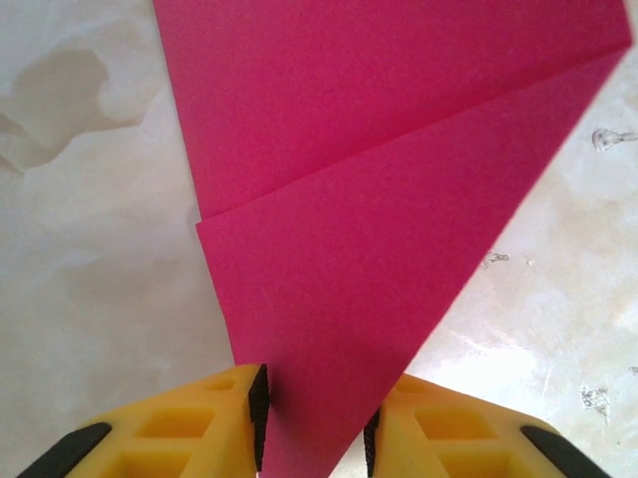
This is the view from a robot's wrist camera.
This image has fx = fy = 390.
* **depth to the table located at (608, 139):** 117 millimetres
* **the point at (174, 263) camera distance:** 109 millimetres
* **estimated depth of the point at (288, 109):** 105 millimetres
